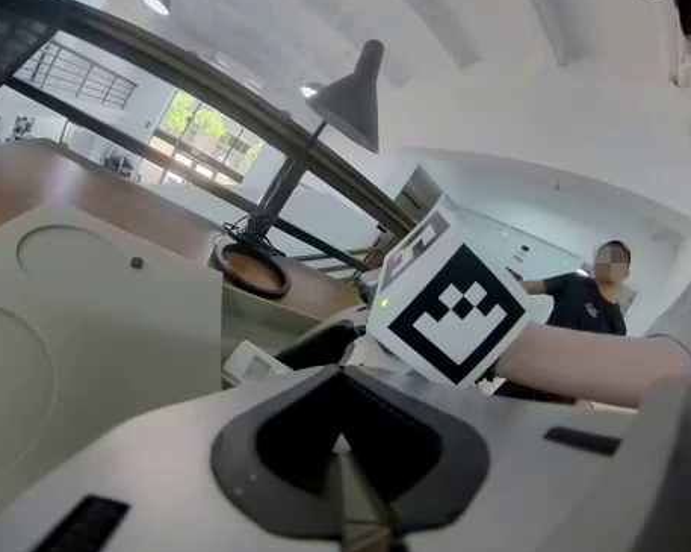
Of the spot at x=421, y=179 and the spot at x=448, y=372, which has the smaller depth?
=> the spot at x=448, y=372
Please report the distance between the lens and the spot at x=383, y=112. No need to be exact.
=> 3.5 m
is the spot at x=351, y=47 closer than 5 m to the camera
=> yep
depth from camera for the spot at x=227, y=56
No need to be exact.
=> 3.5 m
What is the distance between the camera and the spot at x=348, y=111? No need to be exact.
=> 0.3 m
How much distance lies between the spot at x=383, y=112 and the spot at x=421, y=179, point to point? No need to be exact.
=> 1.4 m
